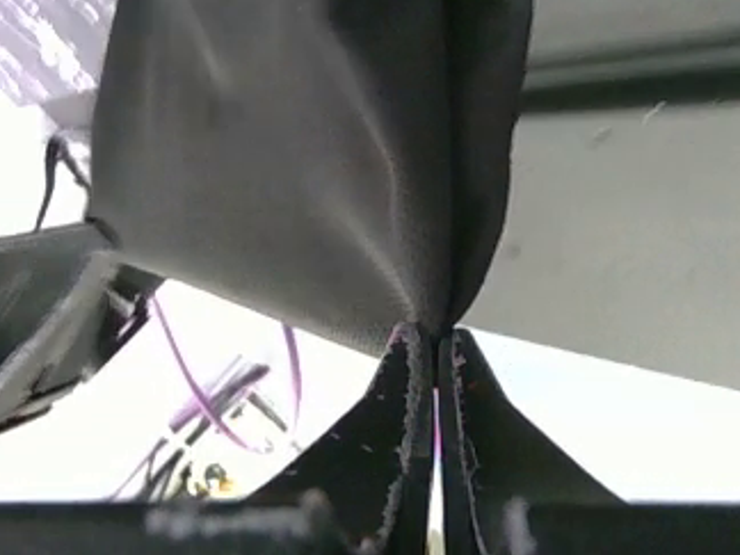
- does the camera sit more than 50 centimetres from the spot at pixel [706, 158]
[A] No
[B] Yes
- A
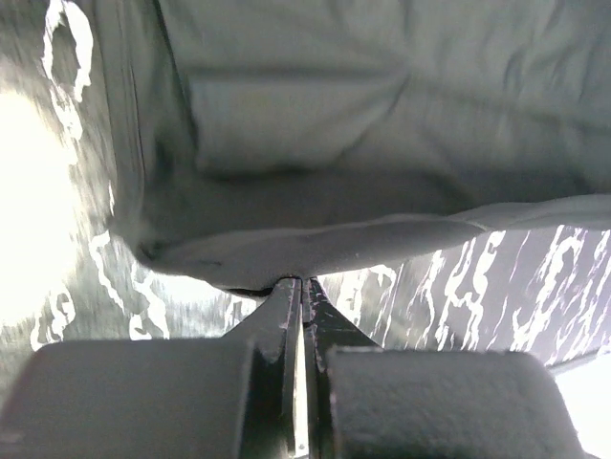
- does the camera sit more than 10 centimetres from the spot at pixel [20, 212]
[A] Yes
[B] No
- A
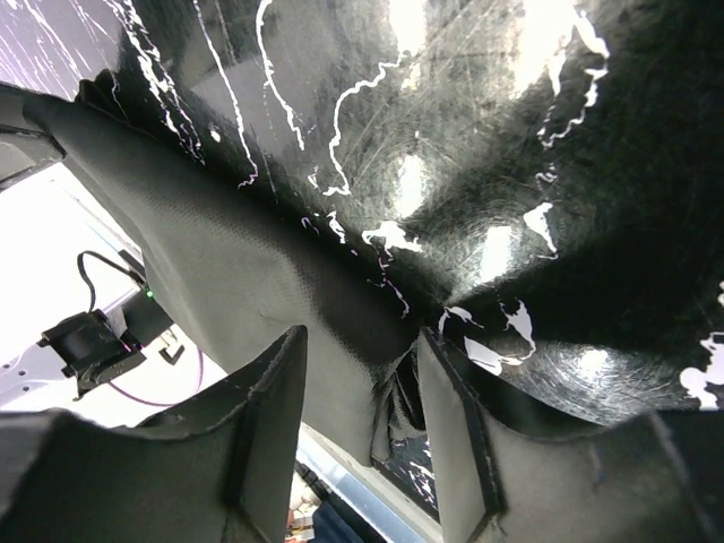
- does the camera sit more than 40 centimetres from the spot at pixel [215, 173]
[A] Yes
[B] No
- B
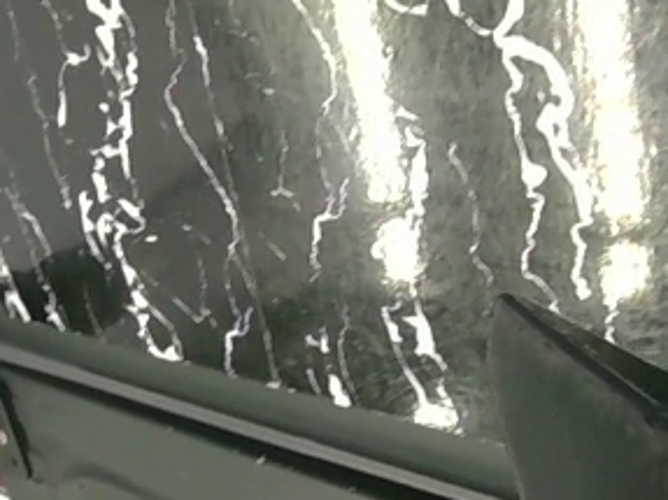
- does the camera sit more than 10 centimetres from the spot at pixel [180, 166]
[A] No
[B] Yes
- B
